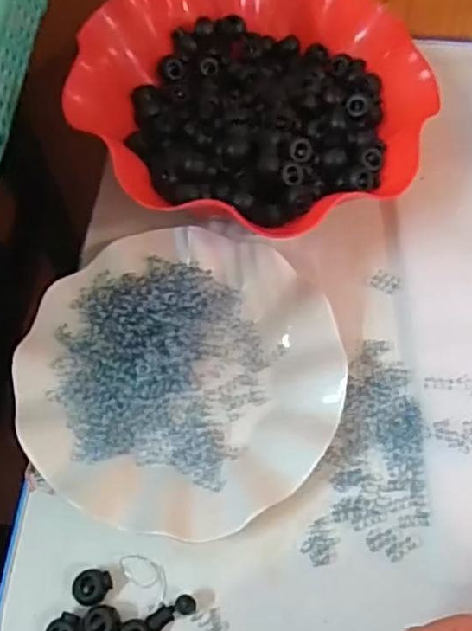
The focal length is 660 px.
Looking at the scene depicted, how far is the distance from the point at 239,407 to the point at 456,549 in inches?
5.52

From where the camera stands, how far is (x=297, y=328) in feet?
1.289

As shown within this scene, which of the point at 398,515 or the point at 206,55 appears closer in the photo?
the point at 398,515

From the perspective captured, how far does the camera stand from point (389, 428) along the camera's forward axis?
1.217ft

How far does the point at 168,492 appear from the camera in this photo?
0.345 metres

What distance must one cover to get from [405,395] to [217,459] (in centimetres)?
11.6

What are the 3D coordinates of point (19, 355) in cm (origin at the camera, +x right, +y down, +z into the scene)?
(-12.5, 2.3, 37.9)

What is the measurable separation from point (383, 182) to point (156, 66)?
18.8 centimetres

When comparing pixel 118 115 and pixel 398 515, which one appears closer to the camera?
pixel 398 515

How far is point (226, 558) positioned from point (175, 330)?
13.2 centimetres

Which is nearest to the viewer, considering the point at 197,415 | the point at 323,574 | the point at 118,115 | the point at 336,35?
the point at 323,574

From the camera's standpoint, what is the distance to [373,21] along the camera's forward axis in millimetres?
465

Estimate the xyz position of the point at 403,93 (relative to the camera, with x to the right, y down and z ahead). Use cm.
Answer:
(11.1, -14.6, 44.2)

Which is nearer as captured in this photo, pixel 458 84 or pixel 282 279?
pixel 282 279

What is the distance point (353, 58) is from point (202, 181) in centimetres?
15.9

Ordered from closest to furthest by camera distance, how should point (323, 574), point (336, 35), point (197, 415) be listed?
point (323, 574) → point (197, 415) → point (336, 35)

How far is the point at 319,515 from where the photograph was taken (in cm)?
35.0

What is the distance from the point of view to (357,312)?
16.28 inches

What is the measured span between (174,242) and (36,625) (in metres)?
0.232

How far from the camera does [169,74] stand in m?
0.475

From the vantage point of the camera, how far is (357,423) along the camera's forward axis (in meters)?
0.375

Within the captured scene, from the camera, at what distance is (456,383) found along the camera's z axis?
0.374 m

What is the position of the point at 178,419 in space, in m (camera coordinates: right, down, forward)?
(-0.033, 0.060, 0.376)
